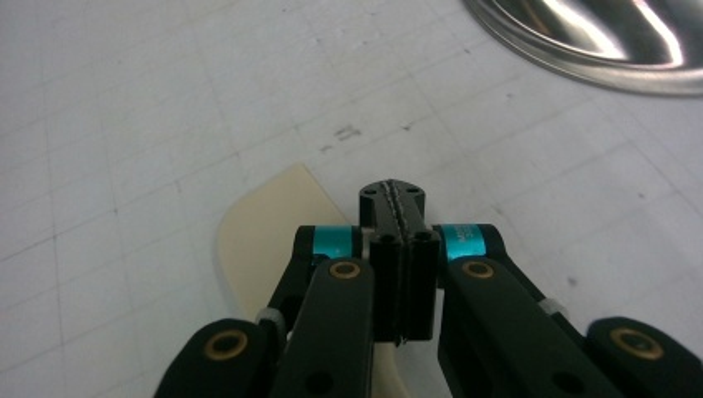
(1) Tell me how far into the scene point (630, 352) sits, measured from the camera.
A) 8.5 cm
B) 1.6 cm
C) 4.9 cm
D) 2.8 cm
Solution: C)
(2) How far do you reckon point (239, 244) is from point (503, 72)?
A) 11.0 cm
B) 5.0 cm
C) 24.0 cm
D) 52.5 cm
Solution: A)
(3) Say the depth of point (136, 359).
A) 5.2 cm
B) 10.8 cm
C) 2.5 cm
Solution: B)
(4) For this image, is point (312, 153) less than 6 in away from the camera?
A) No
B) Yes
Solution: B)
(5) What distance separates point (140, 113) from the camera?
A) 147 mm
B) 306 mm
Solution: A)
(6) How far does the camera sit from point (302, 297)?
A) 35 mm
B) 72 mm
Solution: B)
